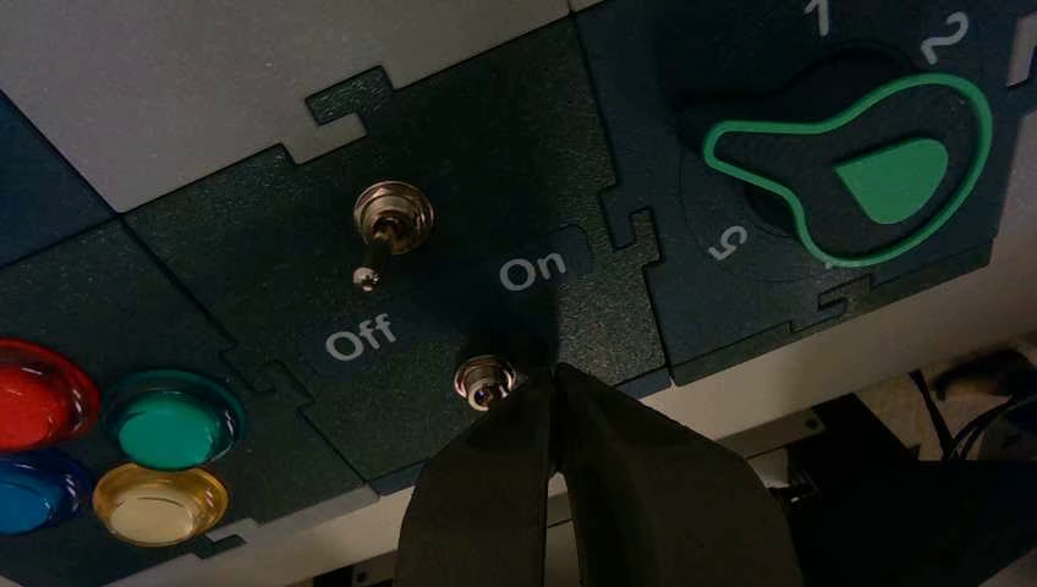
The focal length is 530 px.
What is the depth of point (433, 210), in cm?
11.8
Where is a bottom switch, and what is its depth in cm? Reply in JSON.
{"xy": [486, 383], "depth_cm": 14.1}
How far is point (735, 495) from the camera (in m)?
0.07
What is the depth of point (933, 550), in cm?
28.2
